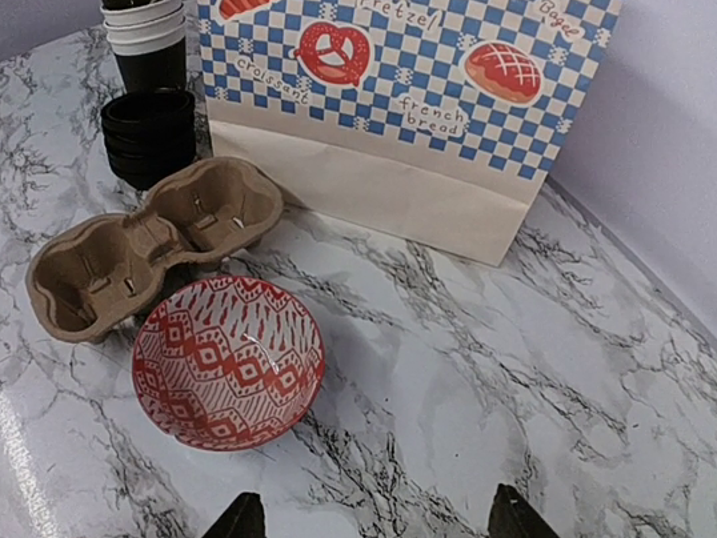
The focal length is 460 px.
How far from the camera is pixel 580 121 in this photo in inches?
18.23

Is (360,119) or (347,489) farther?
(360,119)

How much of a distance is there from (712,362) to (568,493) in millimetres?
242

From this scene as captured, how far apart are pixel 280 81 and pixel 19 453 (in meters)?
0.334

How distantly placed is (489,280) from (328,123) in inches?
7.62

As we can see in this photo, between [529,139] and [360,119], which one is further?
[360,119]

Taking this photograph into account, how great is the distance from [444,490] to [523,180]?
233mm

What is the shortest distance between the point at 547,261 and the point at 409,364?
185 mm

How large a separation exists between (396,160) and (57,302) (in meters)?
0.278

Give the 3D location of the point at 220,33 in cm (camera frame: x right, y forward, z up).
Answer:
(-10.3, 30.1, 17.4)

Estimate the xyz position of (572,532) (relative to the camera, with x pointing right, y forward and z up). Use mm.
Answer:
(152, 266, -187)

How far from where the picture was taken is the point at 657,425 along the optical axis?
32.5 cm

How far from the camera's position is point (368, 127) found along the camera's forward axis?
13.20 inches

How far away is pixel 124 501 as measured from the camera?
0.245m

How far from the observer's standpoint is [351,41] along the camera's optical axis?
288 millimetres

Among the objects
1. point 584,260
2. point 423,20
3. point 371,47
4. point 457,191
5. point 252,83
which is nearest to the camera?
point 423,20

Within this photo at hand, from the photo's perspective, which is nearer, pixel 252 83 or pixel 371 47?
pixel 371 47

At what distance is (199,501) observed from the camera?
25.5 cm

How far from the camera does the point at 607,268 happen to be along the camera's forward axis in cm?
42.9

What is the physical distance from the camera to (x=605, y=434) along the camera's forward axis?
0.316m

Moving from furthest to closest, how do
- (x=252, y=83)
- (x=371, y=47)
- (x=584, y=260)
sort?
(x=584, y=260)
(x=252, y=83)
(x=371, y=47)

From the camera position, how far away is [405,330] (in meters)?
0.354

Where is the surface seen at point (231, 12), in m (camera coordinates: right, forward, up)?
(-0.092, 0.286, 0.183)
